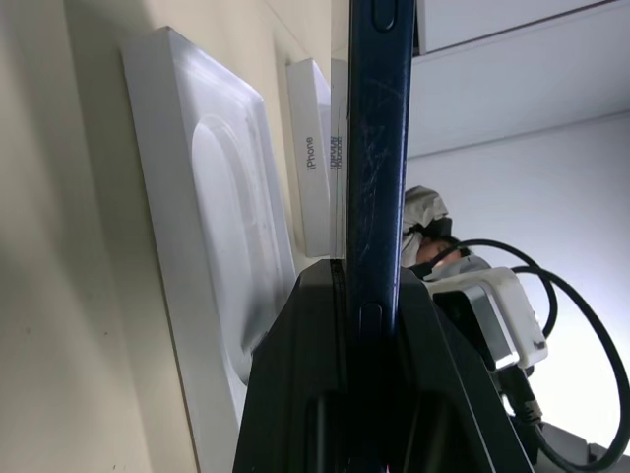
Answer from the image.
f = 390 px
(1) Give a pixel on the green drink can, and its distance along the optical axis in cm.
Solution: I'd need a view that shows the green drink can, and this one doesn't.
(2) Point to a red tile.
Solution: I'd need a view that shows the red tile, and this one doesn't.
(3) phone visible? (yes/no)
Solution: yes
